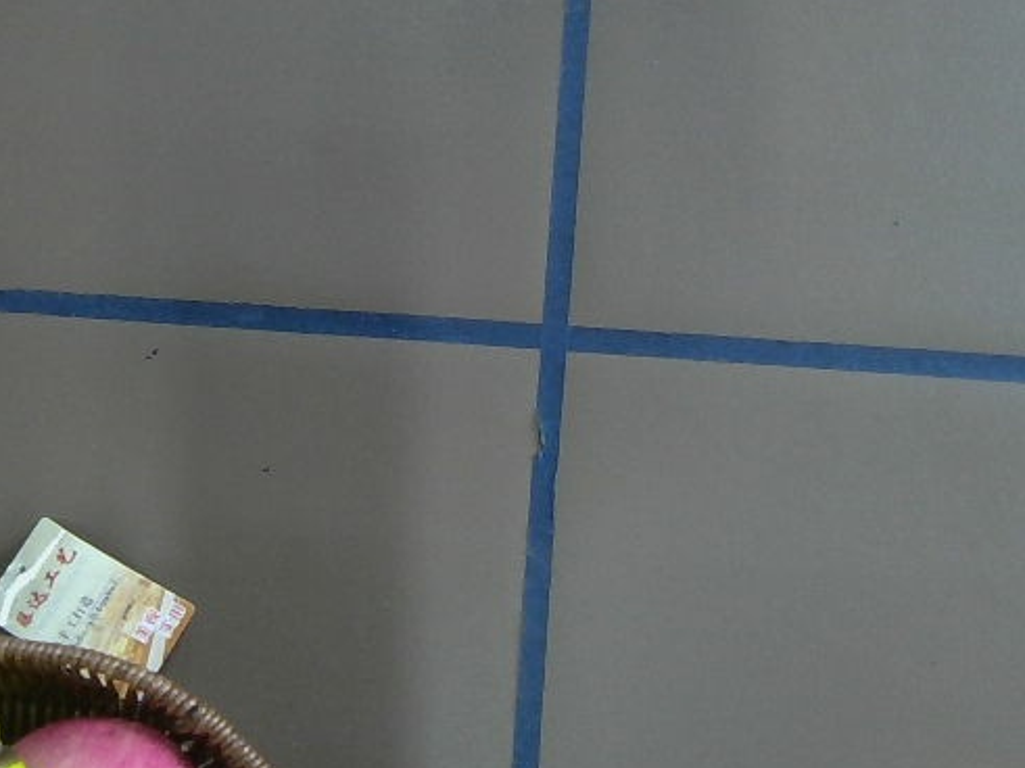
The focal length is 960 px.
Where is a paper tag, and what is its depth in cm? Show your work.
Location: (65, 593)
Opposite edges: (11, 564), (166, 656)
Apparent span = √((166 - 11)² + (656 - 564)²) = 180 px
Real span ≈ 7.1 cm
Depth = focal length · real span / apparent span = 960 · 7.1 / 180 = 37.9 cm
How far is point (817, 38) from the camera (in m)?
0.375
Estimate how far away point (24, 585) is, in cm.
37.7
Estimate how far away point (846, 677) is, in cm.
36.7
